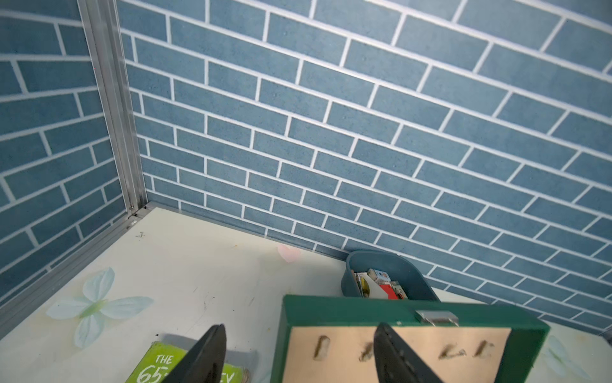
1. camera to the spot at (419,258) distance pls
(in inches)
around 20 inches
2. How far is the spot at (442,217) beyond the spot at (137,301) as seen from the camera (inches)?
around 5 inches
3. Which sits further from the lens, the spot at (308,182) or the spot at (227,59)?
the spot at (308,182)
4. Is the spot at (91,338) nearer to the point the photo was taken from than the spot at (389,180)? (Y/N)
Y
